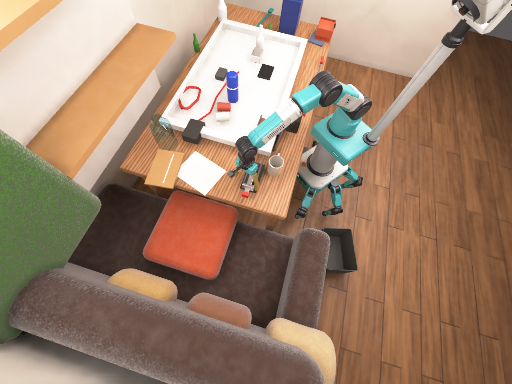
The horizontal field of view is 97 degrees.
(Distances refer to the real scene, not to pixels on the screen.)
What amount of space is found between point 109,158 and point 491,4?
1724 millimetres

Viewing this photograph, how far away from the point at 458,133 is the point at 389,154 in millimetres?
899

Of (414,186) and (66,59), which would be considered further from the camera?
(414,186)

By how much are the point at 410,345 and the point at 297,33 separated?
2.46 metres

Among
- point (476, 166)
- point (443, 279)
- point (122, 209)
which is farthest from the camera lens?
point (476, 166)

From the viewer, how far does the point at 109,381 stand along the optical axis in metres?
0.81

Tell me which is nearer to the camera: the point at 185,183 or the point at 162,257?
the point at 185,183

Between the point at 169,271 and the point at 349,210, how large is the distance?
4.974 ft

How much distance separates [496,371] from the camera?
5.159 ft

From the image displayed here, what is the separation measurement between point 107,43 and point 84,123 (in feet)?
1.56

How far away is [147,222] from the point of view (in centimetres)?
150.0

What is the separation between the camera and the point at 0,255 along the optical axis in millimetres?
702

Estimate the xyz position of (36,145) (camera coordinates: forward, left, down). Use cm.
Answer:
(91.7, 88.0, -18.6)

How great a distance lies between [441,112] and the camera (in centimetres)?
257.8

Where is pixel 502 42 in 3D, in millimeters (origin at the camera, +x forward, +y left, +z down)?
(3228, -3482, -2112)

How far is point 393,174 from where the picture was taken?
219.2 cm

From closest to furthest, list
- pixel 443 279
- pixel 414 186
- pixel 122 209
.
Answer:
pixel 122 209
pixel 443 279
pixel 414 186

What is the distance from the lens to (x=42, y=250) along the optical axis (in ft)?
2.74

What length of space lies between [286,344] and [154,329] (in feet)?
1.63

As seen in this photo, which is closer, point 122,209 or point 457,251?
point 122,209

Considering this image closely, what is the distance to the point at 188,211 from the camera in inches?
55.23

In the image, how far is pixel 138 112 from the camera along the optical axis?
151.0 cm

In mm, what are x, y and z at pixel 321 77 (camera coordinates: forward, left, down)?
(856, -245, -429)
